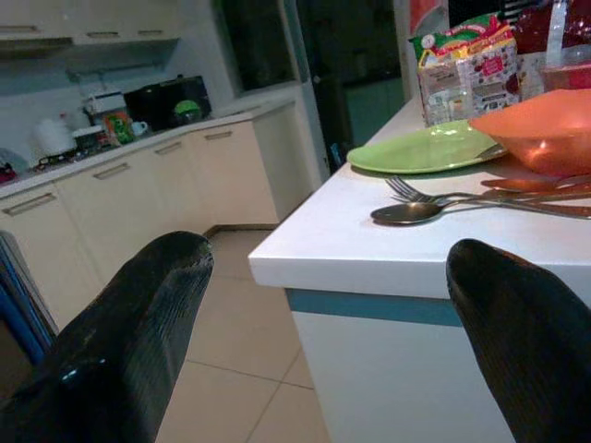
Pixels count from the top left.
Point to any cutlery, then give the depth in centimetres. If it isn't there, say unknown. x=416, y=210, 36 cm
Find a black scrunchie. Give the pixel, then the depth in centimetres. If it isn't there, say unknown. unknown
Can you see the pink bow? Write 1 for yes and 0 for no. 0
